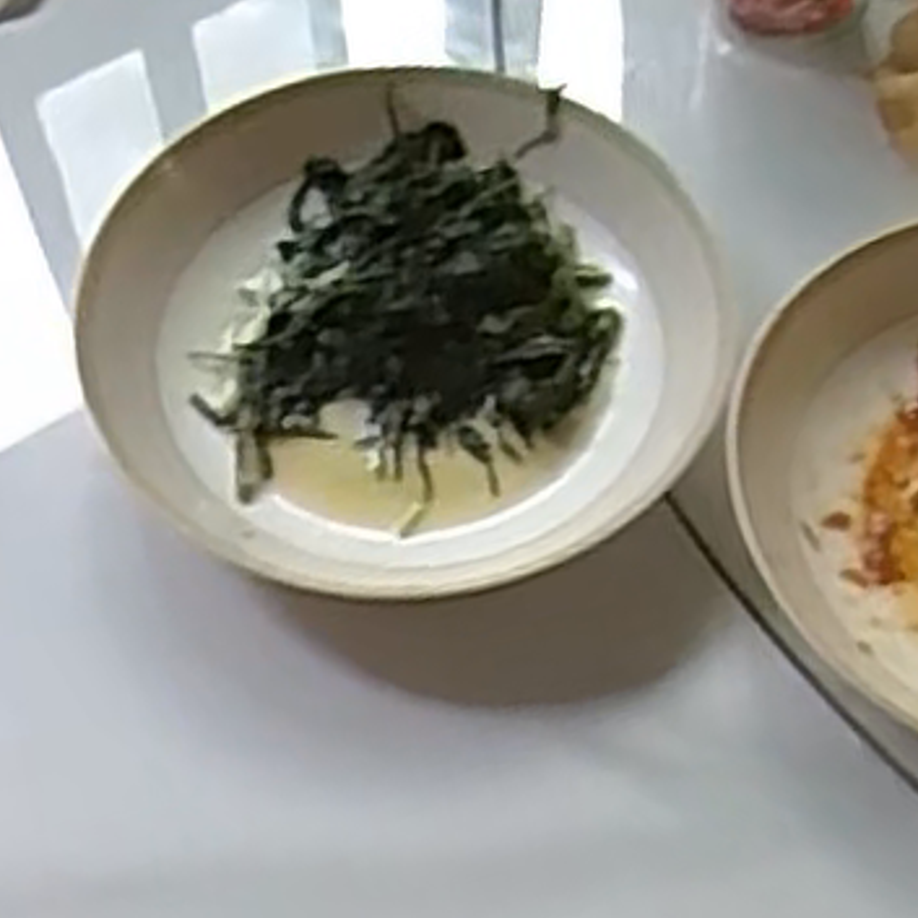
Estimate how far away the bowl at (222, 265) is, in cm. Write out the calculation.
Edges: (71, 323), (731, 323)
Actual size ≈ 21.3 cm
Apparent size = 731 - 71 = 660 px
Focal length ≈ 1720 px
Distance = focal length × actual size / apparent size = 1720 × 21.3 / 660 = 55.5 cm
